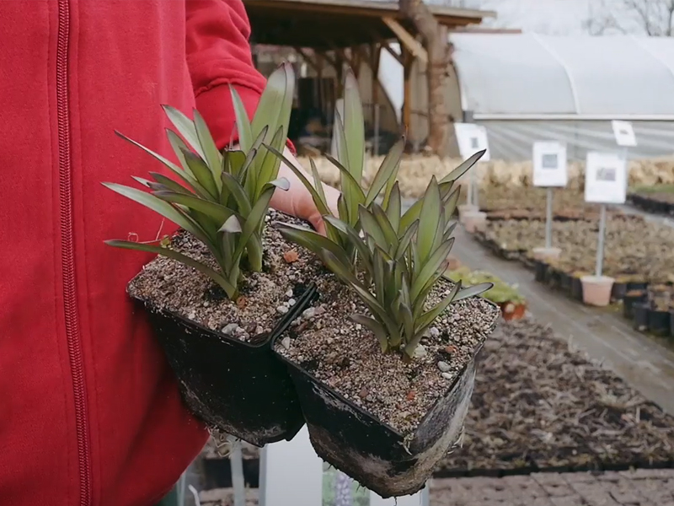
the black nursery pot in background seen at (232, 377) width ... 10.4 centimeters
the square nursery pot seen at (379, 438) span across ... 9.7 centimeters
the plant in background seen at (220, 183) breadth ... 13.5 centimeters
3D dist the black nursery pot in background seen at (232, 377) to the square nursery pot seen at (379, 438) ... 10.5 centimeters
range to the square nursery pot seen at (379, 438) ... 57.9 centimeters
